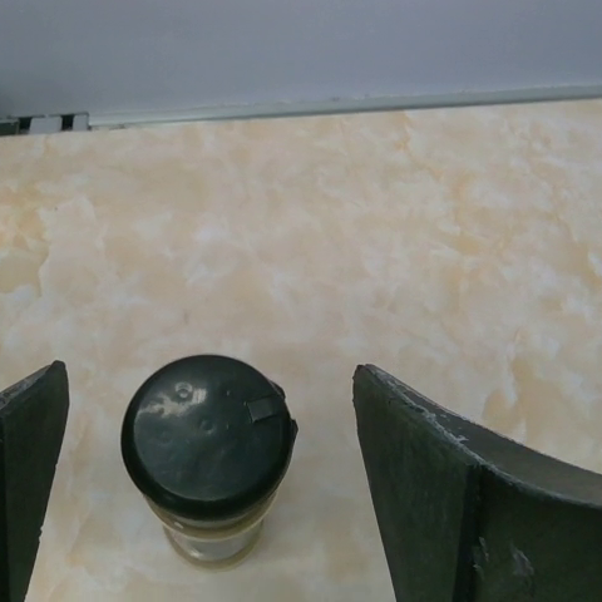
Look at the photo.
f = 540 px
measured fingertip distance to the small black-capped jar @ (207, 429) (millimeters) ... 24
